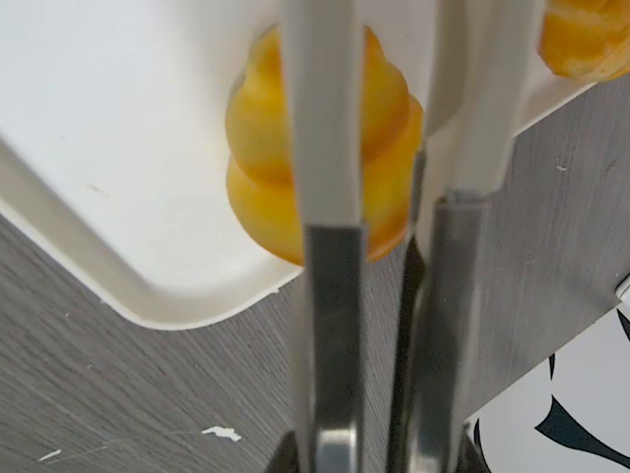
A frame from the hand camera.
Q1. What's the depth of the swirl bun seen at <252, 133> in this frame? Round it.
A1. It's about 15 centimeters away.

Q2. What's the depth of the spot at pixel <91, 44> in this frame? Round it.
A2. It's about 13 centimeters away.

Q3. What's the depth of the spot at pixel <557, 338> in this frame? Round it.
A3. It's about 54 centimeters away.

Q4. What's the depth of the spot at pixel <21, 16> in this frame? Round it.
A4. It's about 12 centimeters away.

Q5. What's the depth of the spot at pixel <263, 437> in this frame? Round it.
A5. It's about 34 centimeters away.

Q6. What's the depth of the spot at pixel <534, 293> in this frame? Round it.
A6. It's about 41 centimeters away.

